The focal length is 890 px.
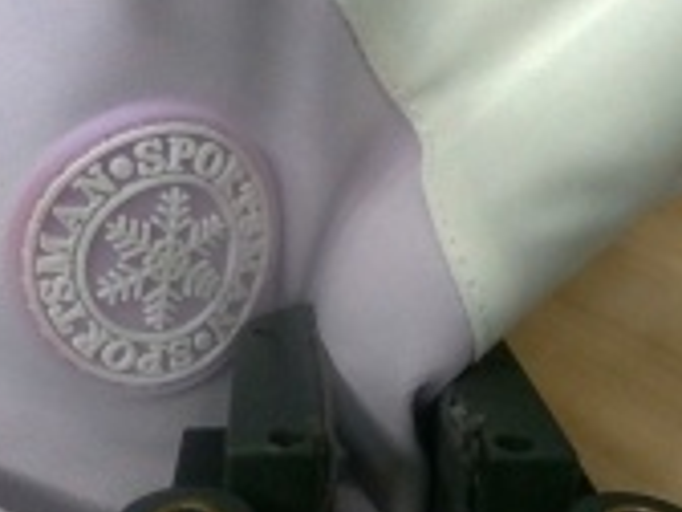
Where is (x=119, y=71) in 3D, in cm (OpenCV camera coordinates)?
(-2.1, -1.7, 8.3)

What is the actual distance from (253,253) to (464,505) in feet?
0.111

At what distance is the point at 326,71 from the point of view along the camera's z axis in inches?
3.52

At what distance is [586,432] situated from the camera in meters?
0.182

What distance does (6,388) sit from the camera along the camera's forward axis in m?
0.090

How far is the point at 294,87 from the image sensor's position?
0.089m

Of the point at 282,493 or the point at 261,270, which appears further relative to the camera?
the point at 261,270

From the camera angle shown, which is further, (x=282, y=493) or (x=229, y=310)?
(x=229, y=310)

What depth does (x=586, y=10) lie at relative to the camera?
8.9cm

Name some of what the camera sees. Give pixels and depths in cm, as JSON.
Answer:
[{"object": "round snowflake badge", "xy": [152, 258], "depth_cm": 8.9}]

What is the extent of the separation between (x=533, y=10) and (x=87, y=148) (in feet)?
0.147

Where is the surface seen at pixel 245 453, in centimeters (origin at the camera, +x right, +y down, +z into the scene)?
(-0.8, 1.7, 7.4)

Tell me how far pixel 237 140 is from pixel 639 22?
0.130 feet

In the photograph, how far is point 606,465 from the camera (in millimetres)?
177

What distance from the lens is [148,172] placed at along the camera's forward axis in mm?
86

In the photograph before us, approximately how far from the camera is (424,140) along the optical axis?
0.091m
